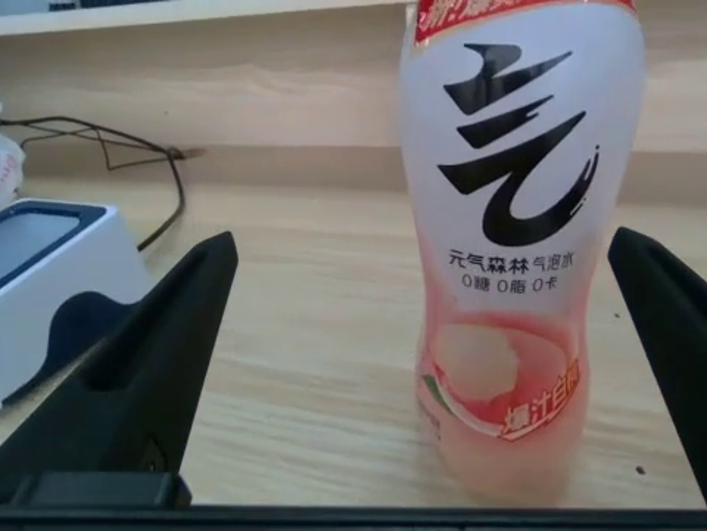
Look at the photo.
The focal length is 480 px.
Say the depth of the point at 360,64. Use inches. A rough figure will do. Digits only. 21
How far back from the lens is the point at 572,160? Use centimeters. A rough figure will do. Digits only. 11
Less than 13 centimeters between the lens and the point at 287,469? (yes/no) no
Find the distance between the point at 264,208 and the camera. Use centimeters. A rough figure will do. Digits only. 47
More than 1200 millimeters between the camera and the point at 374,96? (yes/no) no
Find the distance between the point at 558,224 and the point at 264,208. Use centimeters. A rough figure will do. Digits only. 38
